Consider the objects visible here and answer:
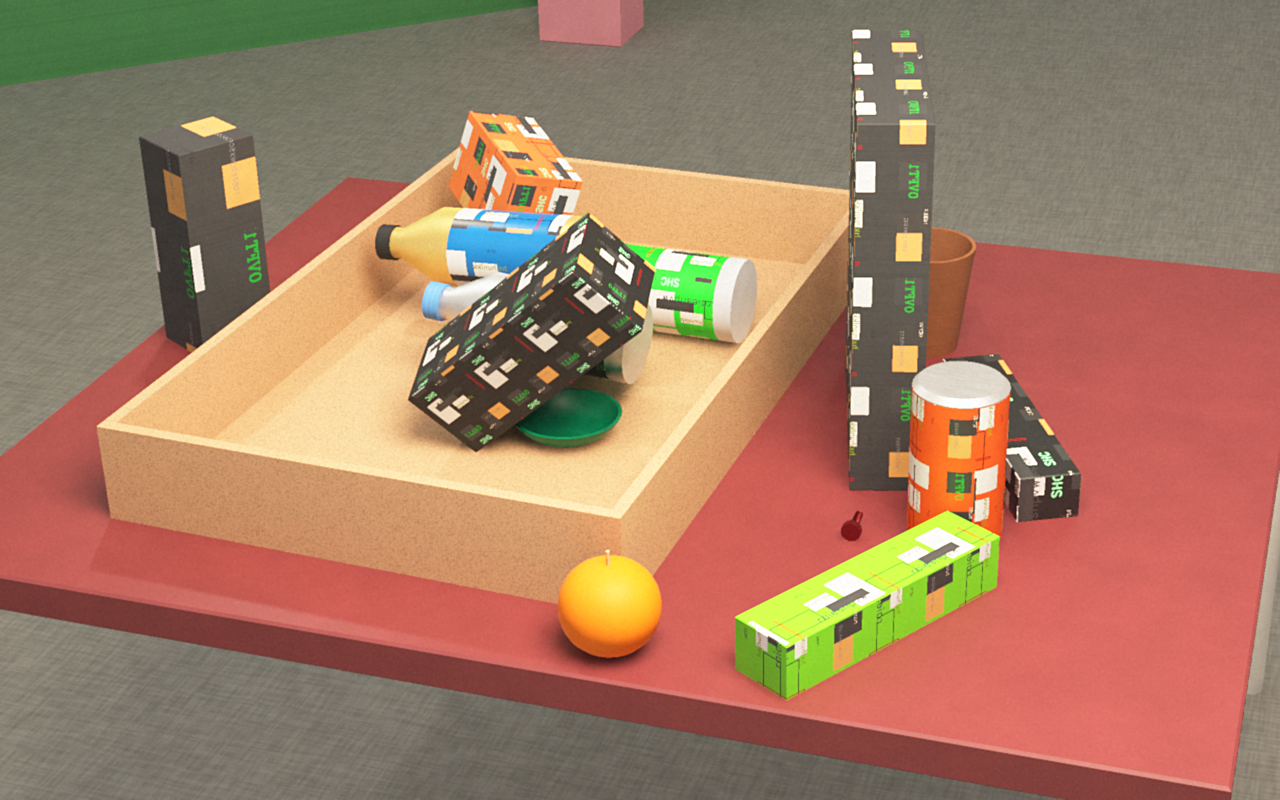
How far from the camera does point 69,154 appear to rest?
13.950 ft

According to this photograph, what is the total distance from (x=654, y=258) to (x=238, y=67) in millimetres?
3141

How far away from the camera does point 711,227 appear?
1945 millimetres

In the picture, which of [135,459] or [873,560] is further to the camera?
[135,459]

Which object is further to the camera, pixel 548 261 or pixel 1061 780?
pixel 548 261

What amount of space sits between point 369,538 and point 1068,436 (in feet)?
1.771

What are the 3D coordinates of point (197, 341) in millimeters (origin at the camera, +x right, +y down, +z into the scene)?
(-368, -49, 1783)

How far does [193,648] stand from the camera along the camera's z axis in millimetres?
2659

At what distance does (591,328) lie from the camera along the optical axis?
5.007ft

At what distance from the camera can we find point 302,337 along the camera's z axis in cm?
176.2

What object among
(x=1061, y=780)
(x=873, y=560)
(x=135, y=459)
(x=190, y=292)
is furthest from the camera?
(x=190, y=292)

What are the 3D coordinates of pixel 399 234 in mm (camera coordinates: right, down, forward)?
(-202, -139, 1796)

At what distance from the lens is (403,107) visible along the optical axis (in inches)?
175.43

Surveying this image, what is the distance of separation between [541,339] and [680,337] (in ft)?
0.910

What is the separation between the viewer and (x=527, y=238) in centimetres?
173.3

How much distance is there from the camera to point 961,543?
4.642 ft

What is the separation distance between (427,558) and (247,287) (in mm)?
425

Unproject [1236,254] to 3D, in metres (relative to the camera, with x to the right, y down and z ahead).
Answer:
(1.022, -0.249, 3.670)

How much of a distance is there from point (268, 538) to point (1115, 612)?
584 mm

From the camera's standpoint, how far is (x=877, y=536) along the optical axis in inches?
59.24

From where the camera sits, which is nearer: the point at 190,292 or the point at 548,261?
the point at 548,261

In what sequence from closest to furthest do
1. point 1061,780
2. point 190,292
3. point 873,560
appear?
point 1061,780
point 873,560
point 190,292

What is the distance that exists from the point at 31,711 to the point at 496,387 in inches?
47.67
